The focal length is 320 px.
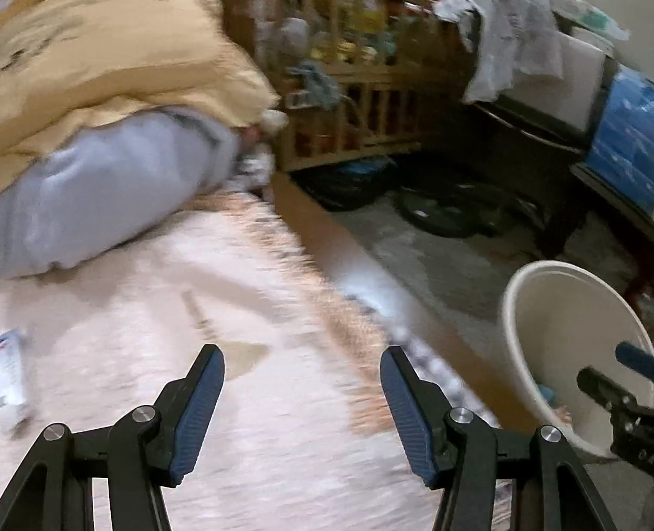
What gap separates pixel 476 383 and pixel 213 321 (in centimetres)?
22.7

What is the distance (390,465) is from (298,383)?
90 mm

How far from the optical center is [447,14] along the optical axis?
808 mm

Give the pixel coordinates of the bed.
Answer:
[254, 510]

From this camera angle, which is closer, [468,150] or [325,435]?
[325,435]

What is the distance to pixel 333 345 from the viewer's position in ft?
0.807

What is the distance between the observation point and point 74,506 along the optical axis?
3.8 cm

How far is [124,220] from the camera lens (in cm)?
28.7

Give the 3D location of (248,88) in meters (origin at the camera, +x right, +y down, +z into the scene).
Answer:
(-0.090, -0.214, 0.339)

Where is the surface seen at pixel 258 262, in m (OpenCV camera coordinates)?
(-0.063, -0.003, 0.294)

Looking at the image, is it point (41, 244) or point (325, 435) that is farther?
point (41, 244)

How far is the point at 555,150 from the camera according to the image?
0.899 meters

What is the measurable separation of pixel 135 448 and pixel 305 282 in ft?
0.752

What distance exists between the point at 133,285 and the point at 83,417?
0.146 m

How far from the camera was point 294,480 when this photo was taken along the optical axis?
0.170m

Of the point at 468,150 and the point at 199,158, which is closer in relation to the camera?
the point at 199,158

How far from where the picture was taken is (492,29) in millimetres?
652

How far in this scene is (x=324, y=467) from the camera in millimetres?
177
